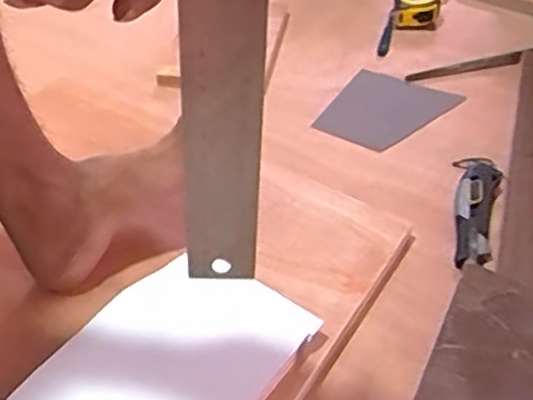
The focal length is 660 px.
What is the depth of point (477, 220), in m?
0.666
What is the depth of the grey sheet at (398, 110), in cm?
81.4
